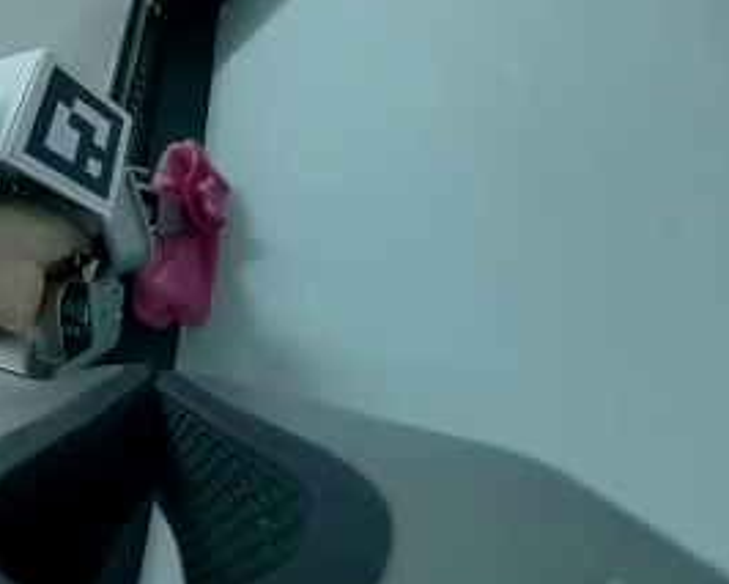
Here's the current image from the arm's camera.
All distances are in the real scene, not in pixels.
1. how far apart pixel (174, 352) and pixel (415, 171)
About 0.249 m.
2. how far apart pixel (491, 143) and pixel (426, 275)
About 0.058 m.
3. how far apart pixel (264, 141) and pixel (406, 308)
About 0.173 m.
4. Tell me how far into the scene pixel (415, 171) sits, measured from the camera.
About 0.196 m from the camera.
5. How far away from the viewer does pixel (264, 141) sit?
Pixel (264, 141) sits about 0.288 m away.
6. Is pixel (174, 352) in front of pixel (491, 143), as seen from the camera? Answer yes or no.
no
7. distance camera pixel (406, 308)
0.192 m, roughly.
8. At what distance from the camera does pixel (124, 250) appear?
About 0.182 m.
